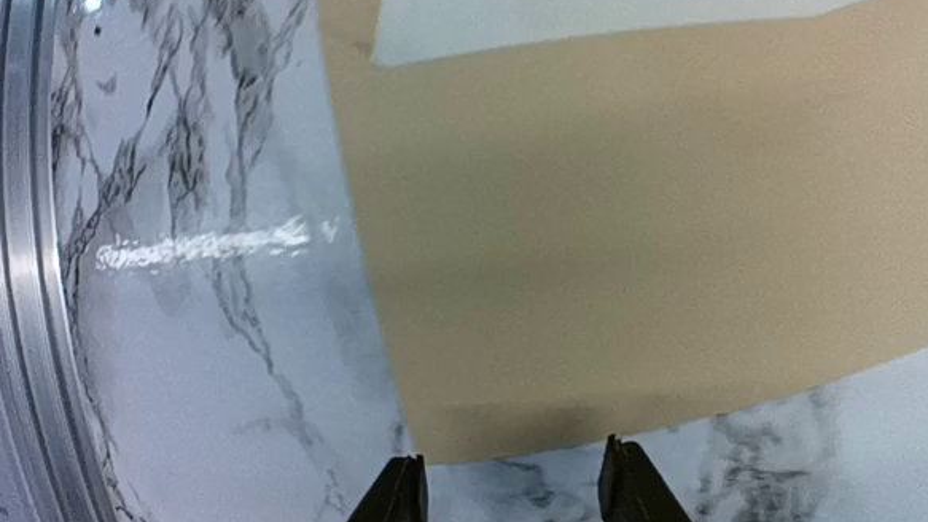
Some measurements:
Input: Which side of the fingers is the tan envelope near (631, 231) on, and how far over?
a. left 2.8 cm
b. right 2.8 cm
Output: b.
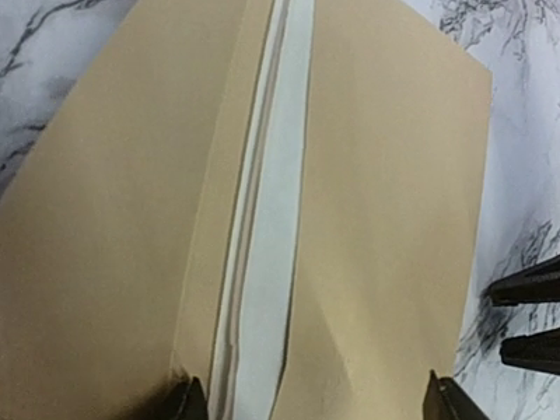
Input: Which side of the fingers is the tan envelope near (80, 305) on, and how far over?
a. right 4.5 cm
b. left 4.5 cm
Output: b.
